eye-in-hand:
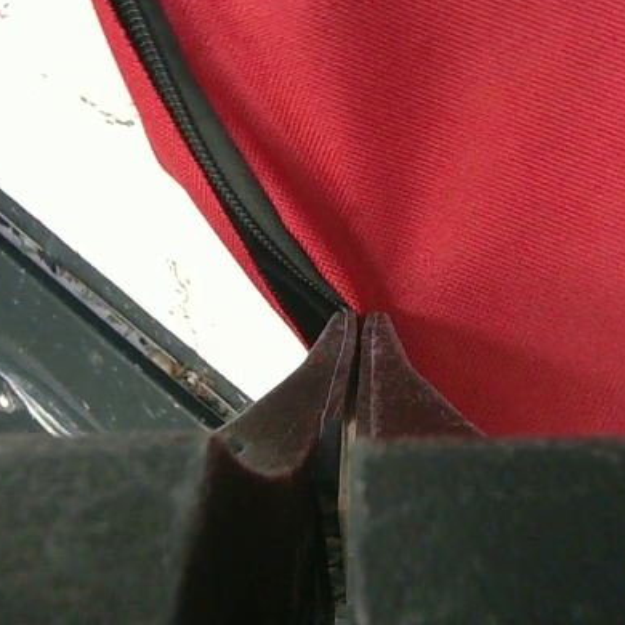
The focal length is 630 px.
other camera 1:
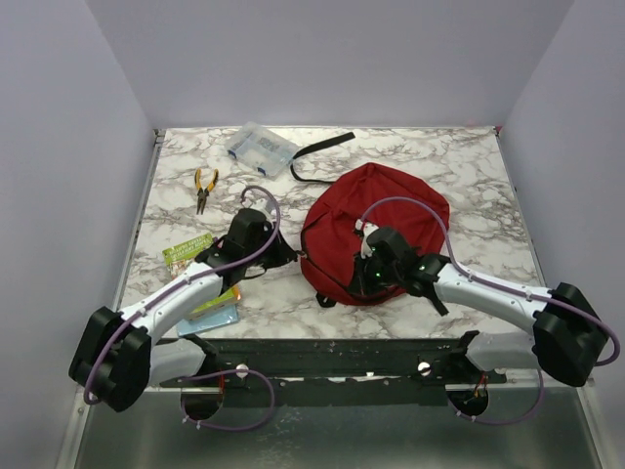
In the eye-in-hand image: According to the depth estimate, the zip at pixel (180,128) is 158 millimeters from the camera.
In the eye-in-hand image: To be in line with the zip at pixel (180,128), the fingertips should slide 47 millimeters left.
